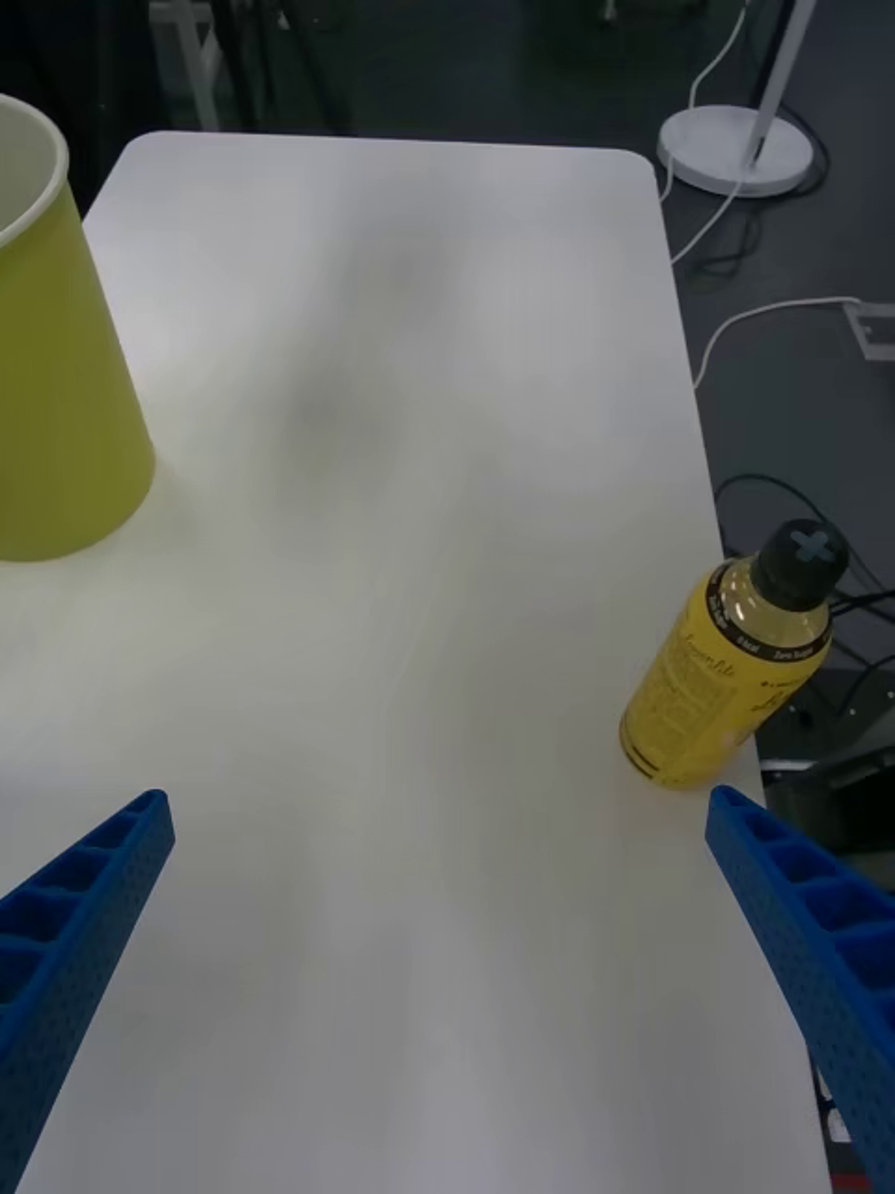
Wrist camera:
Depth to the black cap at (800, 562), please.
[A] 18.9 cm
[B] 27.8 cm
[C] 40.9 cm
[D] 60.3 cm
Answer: B
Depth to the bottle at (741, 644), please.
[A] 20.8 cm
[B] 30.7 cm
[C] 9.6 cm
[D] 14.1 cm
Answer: B
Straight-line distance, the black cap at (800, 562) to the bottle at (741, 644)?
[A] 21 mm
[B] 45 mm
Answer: B
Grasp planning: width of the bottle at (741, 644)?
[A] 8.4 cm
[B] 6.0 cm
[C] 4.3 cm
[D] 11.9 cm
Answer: B
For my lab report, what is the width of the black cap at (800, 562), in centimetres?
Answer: 2.9 cm
